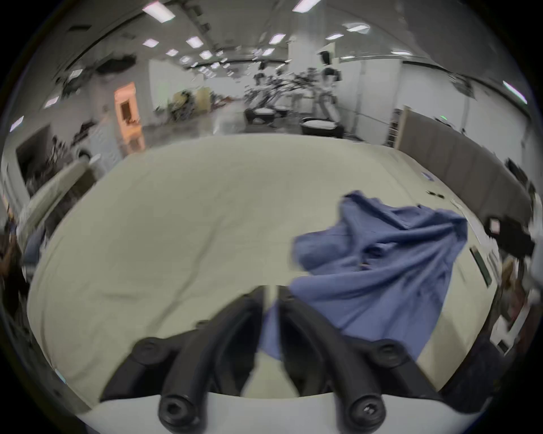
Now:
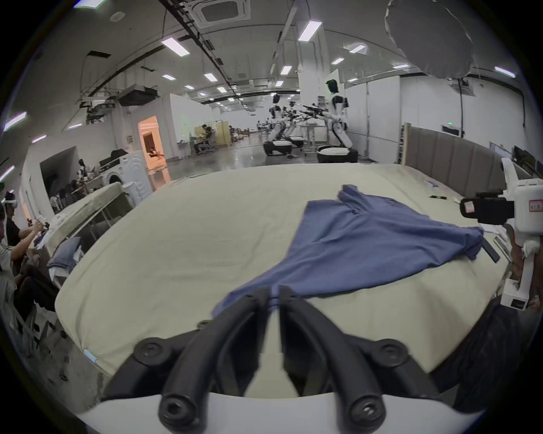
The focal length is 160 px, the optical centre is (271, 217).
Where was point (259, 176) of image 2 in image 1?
[229, 147]
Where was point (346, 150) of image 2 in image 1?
[332, 124]
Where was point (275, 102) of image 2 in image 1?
[260, 69]
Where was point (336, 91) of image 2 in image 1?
[328, 62]
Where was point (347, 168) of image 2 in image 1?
[337, 146]
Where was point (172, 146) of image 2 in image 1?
[148, 113]
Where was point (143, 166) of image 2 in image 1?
[116, 137]
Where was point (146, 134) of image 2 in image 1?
[122, 102]
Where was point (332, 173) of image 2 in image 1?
[321, 151]
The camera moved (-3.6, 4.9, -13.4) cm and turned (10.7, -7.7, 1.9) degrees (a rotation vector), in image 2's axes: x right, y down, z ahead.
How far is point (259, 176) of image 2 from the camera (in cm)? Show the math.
Same point in image 1: (229, 147)
Lens distortion: too large to triangulate
Depth ≈ 85.7 cm
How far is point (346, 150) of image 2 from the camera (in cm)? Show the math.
Same point in image 1: (332, 124)
Lens distortion: too large to triangulate
Depth ≈ 232.9 cm
